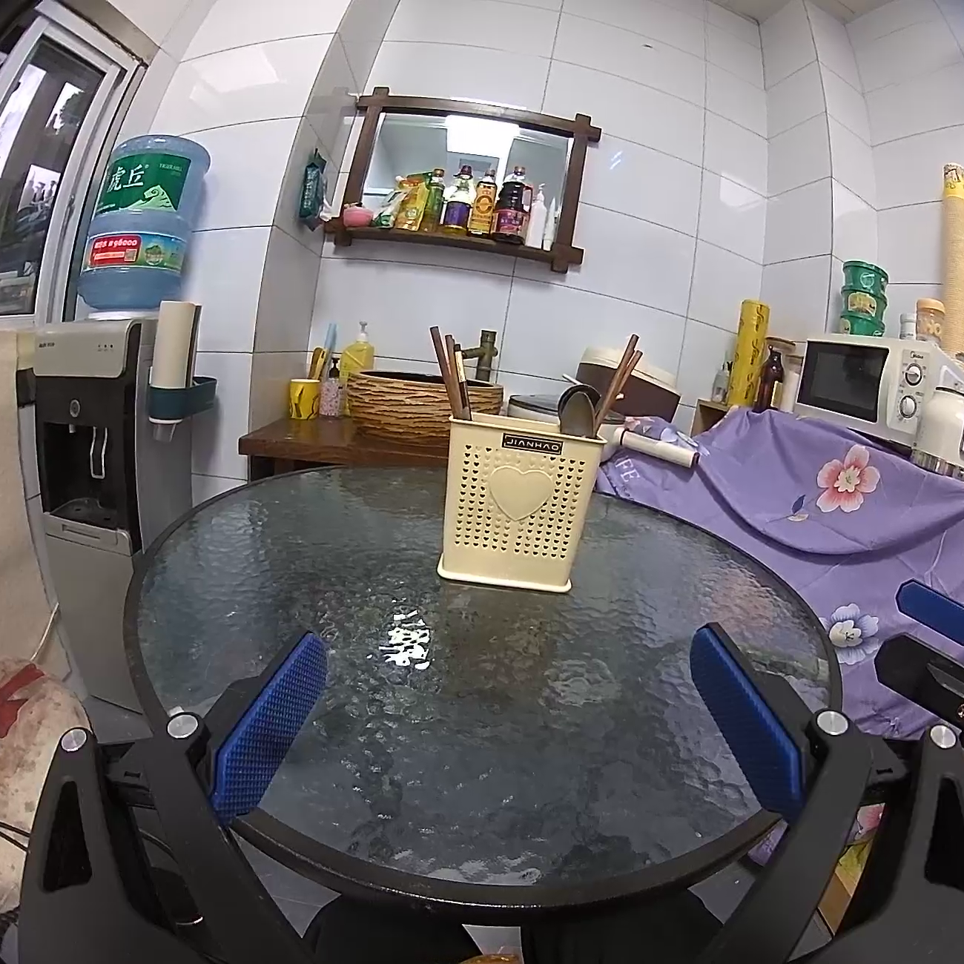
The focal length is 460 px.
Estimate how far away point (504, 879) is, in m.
0.155
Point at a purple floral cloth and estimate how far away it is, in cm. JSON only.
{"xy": [837, 513], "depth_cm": 75.3}
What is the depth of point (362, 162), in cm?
105.6
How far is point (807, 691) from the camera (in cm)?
31.3
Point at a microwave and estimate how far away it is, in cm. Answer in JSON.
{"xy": [874, 386], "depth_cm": 79.1}
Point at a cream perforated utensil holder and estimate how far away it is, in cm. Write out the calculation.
Location: (520, 480)
Edge pixels: (446, 494), (585, 511)
Span in pixels = √((585 - 446)² + (511 - 494)²) = 140 px
Actual span ≈ 13.0 cm
Distance = focal length · actual span / span in pixels = 460 · 13.0 / 140 = 42.7 cm
